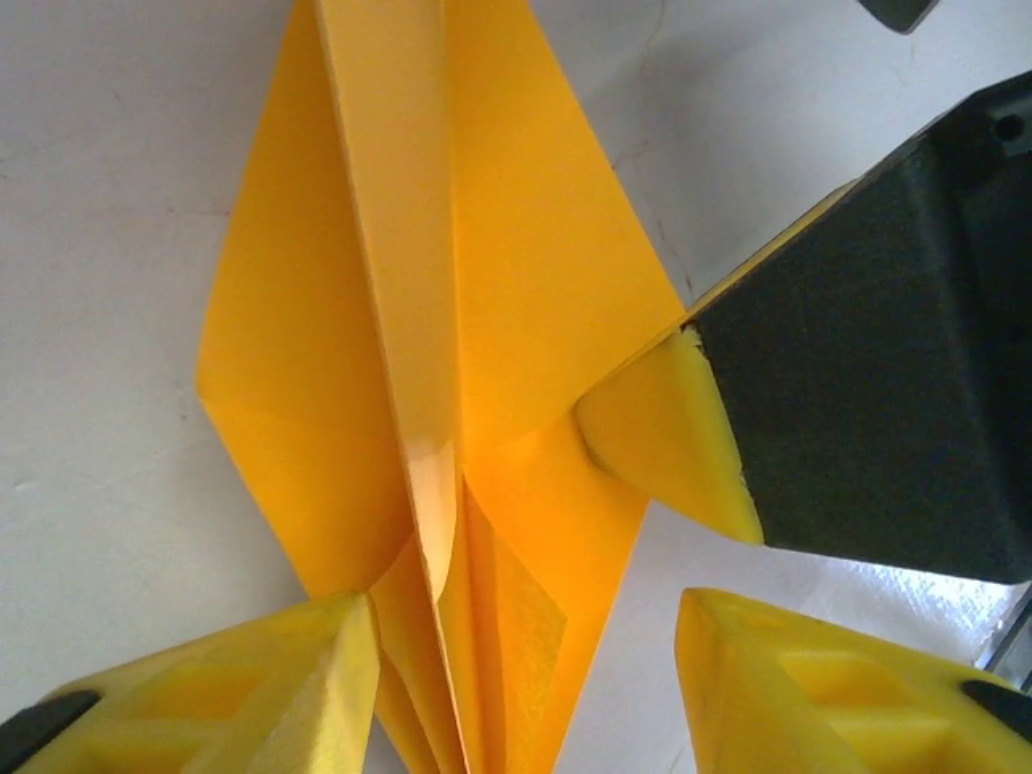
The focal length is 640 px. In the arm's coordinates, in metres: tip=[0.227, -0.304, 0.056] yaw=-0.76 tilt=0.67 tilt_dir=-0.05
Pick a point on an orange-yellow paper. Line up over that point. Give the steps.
Orange-yellow paper: at (439, 270)
Spot straight below the gripper: (429, 557)
Gap right in the image ≈ 0.006 m
Gap up in the image ≈ 0.058 m
Image right, in the arm's axes = (cos(yaw), sin(yaw)) = (cos(-0.76), sin(-0.76)) = (0.725, -0.689)
Image up, in the arm's axes = (-sin(yaw), cos(yaw)) = (0.689, 0.725)
Move = gap right · image right + gap up · image up = 0.006 · (0.725, -0.689) + 0.058 · (0.689, 0.725) = (0.044, 0.038) m
Target = tip + move = (0.227, -0.304) + (0.044, 0.038) = (0.271, -0.266) m
Distance to move = √(0.044² + 0.038²) = 0.058 m
Lined up before the move (within 0.02 m)? 0.058 ≥ 0.02, so no
